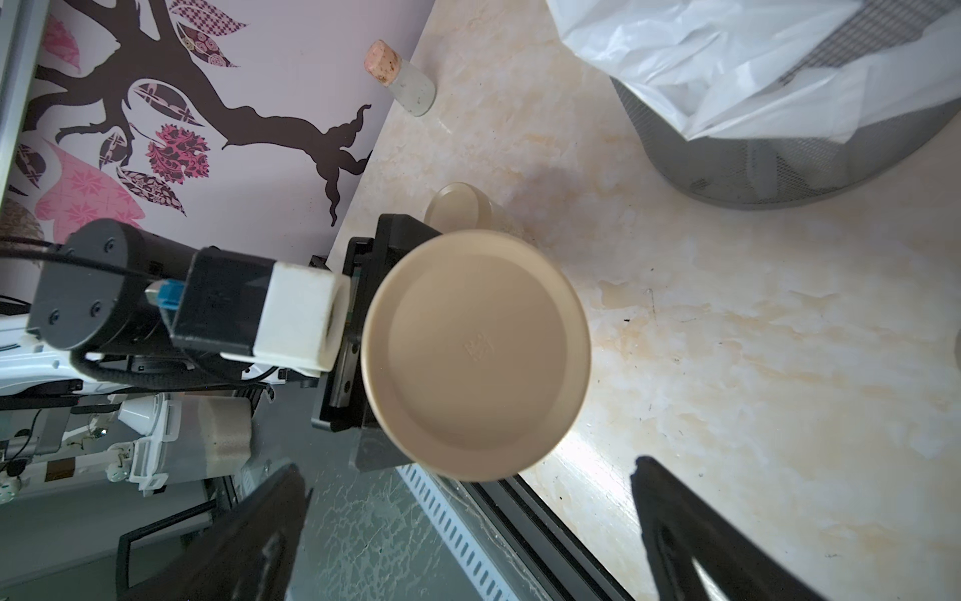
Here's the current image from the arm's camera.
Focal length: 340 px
(1) Looking down the gripper's axis, how far ahead of the tips is the white bag located at [702, 57]?
Solution: 9.3 cm.
(2) Looking down the gripper's axis, how far ahead of the tips is the lid located at [475, 345]?
Solution: 3.1 cm.
(3) need to line the fingers up with the white bag located at [702, 57], which way, left or right?
Solution: Right.
(4) Gripper aimed at the lid located at [475, 345], within 1 cm? True or false?
Solution: False.
